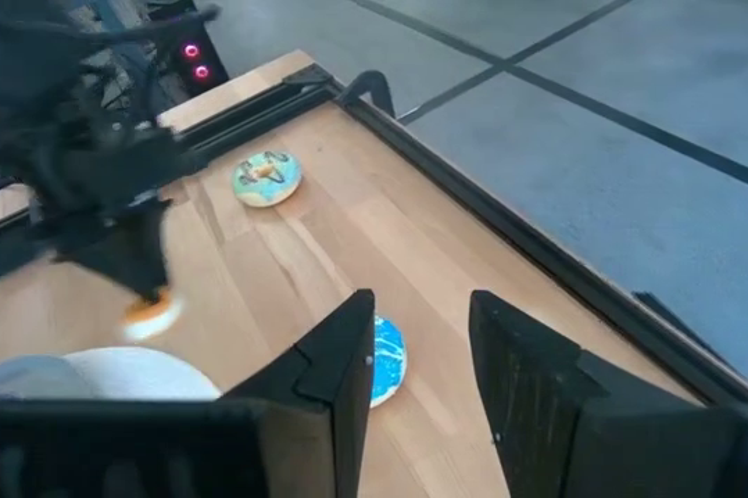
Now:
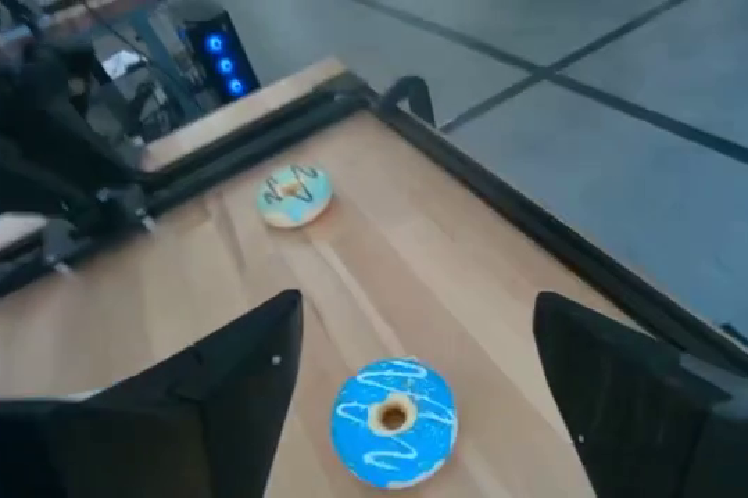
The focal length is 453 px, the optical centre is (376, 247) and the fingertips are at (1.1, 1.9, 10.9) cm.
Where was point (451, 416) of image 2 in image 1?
[401, 353]
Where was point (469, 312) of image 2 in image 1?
[421, 276]
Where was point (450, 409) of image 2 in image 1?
[400, 348]
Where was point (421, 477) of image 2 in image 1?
[379, 399]
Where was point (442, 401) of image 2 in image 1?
[393, 342]
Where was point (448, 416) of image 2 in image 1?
[399, 353]
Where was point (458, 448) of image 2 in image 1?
[407, 378]
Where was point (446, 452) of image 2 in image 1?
[397, 381]
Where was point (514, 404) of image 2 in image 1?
[453, 344]
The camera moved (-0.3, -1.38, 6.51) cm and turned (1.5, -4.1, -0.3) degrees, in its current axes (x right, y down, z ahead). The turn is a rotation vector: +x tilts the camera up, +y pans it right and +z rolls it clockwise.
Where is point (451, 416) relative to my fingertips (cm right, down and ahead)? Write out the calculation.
Match in image 1: (401, 353)
Lens distortion: small
Corrected for the turn = (401, 353) rotated by (-1.5, 4.1, 0.3) degrees = (433, 367)
Parallax in y = 367 - 416 = -49 px
Pixels from centre = 367 - 247 = 120 px
Depth = (focal length × move down - pixels from centre × move ahead) / parallax = (453 × (-1.38) - 120 × 6.51) / (-49) = (-625.14 - 781.2) / (-49) = -1406.34 / (-49) = 28.7 cm
Right of the camera = (x - centre x) × depth / focal length = (451 - 376) × 28.7 / 453 = 4.8 cm
Down from the camera = (y - centre y) × depth / focal length = (416 - 247) × 28.7 / 453 = 10.7 cm
From the fingertips = (right, down, depth) - fingertips = (4.8, 10.7, 28.7) - (1.1, 1.9, 10.9) = (3.7, 8.8, 17.8) cm
Would the fingertips close on that exact spot? no
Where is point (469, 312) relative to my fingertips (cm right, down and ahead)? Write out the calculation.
Match in image 1: (421, 276)
Lens distortion: small, but the shift is too small to rely on once the turn is undone
Depth ≈ 36.1 cm
Right of the camera = (x - centre x) × depth / focal length = (469 - 376) × 36.1 / 453 = 7.4 cm
Down from the camera = (y - centre y) × depth / focal length = (312 - 247) × 36.1 / 453 = 5.2 cm
From the fingertips = (right, down, depth) - fingertips = (7.4, 5.2, 36.1) - (1.1, 1.9, 10.9) = (6.3, 3.3, 25.2) cm
Would the fingertips close on that exact spot? no
